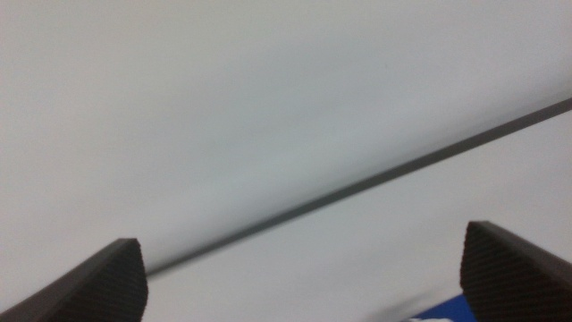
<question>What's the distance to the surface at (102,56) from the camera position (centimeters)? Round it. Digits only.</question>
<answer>43</answer>
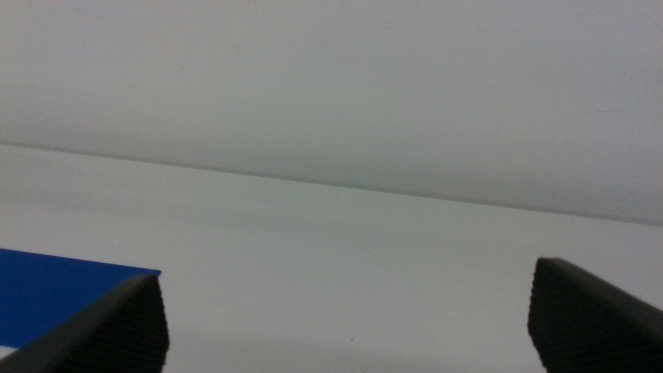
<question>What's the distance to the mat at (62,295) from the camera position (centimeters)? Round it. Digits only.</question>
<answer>39</answer>
